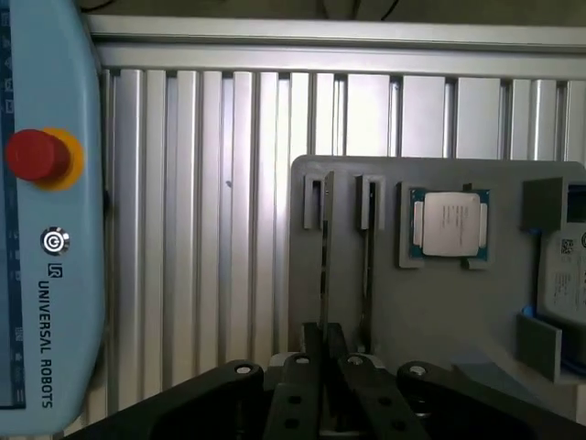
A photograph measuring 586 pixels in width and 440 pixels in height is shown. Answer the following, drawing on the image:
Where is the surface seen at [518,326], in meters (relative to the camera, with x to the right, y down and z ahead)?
(0.157, 0.071, 0.248)

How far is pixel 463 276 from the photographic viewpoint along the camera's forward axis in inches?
9.82

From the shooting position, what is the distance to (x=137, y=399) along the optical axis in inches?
10.18

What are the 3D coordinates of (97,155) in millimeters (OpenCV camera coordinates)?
(-119, -42, 218)

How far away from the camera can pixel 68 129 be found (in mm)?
211

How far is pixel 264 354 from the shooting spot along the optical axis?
0.852ft

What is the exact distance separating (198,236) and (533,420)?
22.0 centimetres

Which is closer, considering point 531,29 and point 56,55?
point 56,55

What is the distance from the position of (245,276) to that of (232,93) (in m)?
0.13

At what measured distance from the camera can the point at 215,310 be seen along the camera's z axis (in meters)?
0.26

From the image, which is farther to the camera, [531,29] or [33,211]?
[531,29]

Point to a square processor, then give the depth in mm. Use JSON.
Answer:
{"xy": [448, 225], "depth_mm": 235}

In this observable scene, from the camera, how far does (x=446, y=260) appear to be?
0.817 ft

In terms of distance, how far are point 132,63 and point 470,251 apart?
266 mm

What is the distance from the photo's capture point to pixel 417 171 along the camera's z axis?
248mm

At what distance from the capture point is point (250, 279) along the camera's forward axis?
26.0cm

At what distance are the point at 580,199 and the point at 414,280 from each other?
4.30 inches

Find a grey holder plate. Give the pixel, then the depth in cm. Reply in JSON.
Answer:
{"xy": [439, 313], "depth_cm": 25.0}

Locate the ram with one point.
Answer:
(323, 247)
